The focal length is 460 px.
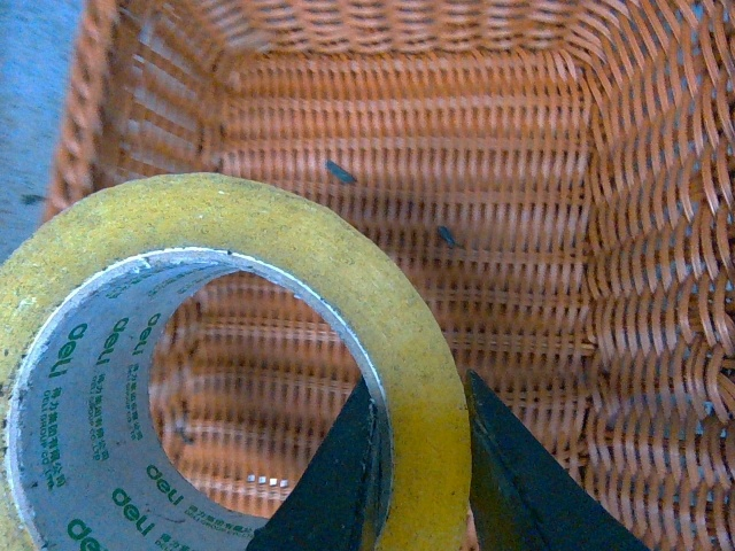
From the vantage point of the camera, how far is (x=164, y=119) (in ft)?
0.640

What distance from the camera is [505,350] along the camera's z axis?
18.6 cm

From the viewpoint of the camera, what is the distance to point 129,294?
10.1 cm

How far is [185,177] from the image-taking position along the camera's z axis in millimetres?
88

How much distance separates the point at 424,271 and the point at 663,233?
0.089 meters

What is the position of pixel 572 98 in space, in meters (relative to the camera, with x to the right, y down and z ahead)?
(0.091, -0.081, 0.202)

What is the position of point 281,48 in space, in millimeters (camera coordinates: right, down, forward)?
(-42, -113, 221)

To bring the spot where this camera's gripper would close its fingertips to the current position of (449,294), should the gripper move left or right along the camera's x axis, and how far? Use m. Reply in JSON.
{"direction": "right", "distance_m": 0.026}

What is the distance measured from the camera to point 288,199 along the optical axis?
0.087m

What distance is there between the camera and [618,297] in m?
0.175

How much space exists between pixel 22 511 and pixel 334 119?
0.180m

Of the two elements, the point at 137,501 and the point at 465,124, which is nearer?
the point at 137,501

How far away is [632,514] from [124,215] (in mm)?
183

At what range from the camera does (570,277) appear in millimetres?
190

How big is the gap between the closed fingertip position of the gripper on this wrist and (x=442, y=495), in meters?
0.025

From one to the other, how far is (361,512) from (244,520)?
76mm

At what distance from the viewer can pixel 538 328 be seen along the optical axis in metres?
0.186

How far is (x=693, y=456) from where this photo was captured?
143 mm

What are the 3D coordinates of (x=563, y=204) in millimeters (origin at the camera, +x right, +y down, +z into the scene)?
(83, -32, 194)

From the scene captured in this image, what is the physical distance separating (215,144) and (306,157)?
44 millimetres

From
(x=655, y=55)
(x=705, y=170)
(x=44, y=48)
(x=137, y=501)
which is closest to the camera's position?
(x=137, y=501)

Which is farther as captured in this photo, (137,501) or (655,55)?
(655,55)

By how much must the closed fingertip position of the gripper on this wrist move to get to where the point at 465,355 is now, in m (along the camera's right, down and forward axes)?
(0.032, 0.008, 0.089)

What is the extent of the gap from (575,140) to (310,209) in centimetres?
15.8

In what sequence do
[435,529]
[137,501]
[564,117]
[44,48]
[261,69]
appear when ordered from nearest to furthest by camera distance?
[435,529] → [137,501] → [564,117] → [261,69] → [44,48]

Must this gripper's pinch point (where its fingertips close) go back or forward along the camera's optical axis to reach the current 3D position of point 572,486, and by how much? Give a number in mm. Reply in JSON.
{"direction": "back", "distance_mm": 34}

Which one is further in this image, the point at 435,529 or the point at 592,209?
the point at 592,209
